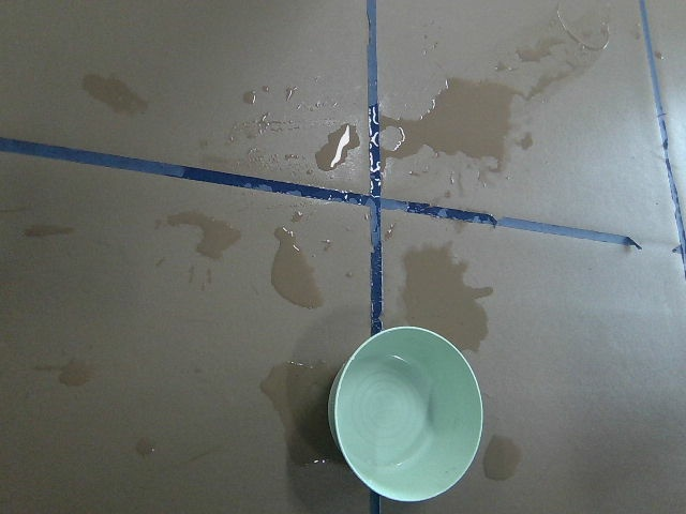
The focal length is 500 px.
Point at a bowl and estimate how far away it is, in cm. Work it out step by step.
Location: (405, 411)
Endpoints: (351, 357), (465, 471)
Span in pixels = √((465 − 351)² + (471 − 357)²) = 161 px
True span ≈ 11.6 cm
Depth = focal length × true span / span in pixels = 500 × 11.6 / 161 = 36.0 cm
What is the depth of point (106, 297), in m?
0.34
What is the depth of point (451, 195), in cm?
47.1
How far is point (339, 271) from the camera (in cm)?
40.9
